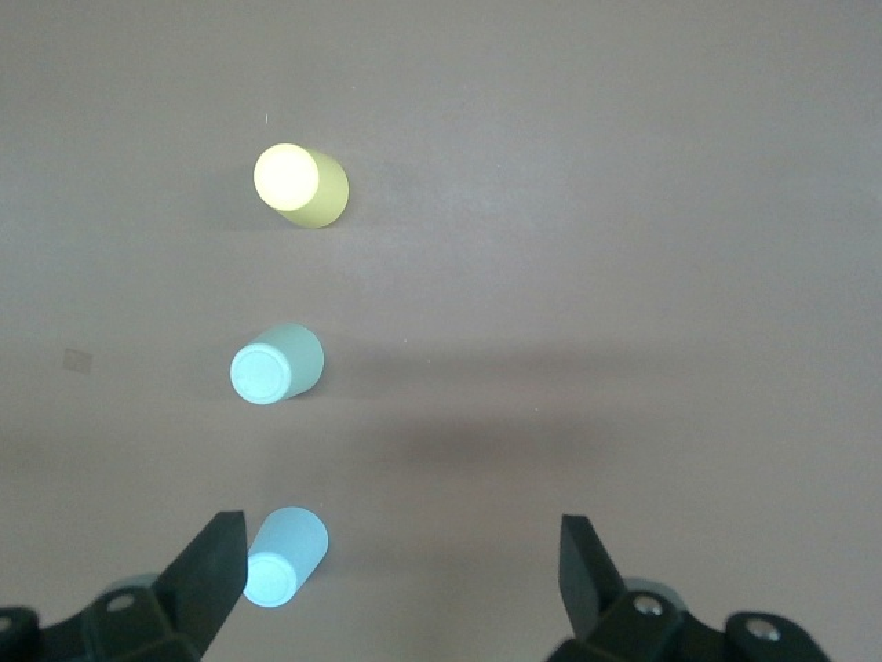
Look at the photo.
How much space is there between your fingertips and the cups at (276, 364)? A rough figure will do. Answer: 34 cm
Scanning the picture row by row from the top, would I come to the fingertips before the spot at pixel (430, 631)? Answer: yes
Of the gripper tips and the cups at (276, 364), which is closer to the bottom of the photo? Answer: the gripper tips
